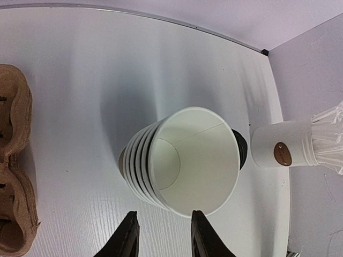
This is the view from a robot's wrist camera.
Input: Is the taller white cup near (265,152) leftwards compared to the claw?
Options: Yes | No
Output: No
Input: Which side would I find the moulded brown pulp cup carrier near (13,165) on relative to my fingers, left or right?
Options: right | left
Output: left
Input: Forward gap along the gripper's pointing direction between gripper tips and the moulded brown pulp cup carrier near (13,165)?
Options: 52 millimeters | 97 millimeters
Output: 52 millimeters
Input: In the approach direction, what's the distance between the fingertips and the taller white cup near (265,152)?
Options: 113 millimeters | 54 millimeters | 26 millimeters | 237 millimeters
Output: 237 millimeters
